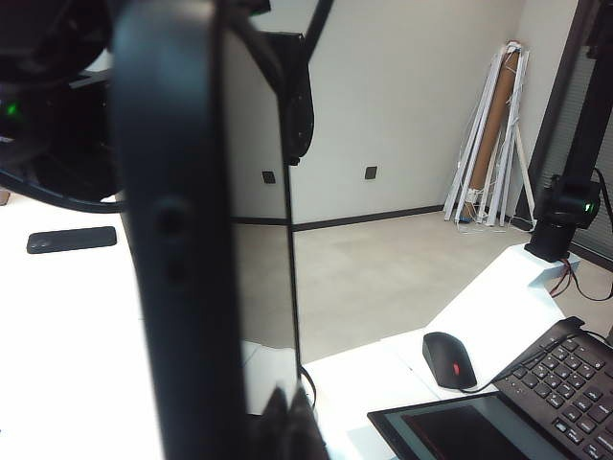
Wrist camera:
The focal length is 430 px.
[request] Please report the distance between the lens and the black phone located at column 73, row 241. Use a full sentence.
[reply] In camera coordinates, the black phone located at column 73, row 241 has a depth of 0.93m.
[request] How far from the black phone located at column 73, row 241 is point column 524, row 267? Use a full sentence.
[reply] The vector from point column 524, row 267 to the black phone located at column 73, row 241 has a length of 0.90m.
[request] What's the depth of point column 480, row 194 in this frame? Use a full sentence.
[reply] Point column 480, row 194 is at a depth of 3.71m.
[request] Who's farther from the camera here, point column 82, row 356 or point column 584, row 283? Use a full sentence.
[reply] Of the two, point column 82, row 356 and point column 584, row 283, the farther is point column 584, row 283.
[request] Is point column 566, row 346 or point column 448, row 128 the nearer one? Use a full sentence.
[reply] Of point column 566, row 346 and point column 448, row 128, the shallower in depth is point column 566, row 346.
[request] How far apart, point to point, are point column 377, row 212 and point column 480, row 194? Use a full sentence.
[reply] The estimated distance from point column 480, row 194 to point column 377, row 212 is 0.95m.
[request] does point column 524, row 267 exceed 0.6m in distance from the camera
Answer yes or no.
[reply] Yes
